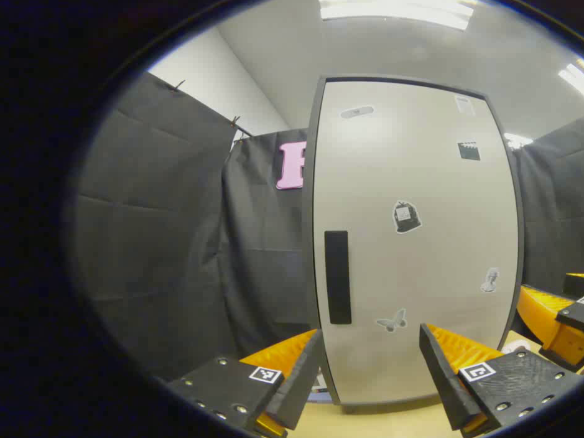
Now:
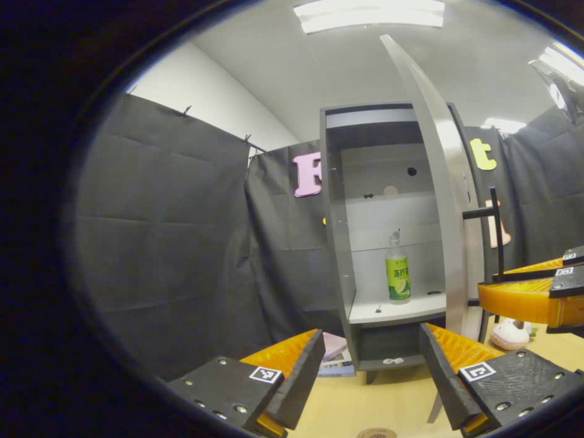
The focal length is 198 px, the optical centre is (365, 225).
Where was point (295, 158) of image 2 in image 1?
[282, 146]
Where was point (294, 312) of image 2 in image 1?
[263, 321]
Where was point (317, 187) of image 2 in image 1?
[301, 180]
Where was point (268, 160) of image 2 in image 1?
[253, 145]
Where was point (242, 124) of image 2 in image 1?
[233, 105]
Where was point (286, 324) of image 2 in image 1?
[255, 334]
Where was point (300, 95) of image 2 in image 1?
[301, 82]
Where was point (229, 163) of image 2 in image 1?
[211, 145]
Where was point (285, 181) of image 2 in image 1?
[268, 171]
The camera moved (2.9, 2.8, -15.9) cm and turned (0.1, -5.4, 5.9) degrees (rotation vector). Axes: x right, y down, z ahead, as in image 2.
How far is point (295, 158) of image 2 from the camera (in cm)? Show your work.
Same point in image 1: (282, 146)
Lens distortion: too large to triangulate
Estimated depth ~ 127.7 cm
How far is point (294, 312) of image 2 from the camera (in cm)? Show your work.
Same point in image 1: (263, 321)
Lens distortion: too large to triangulate
Estimated depth ~ 108.7 cm
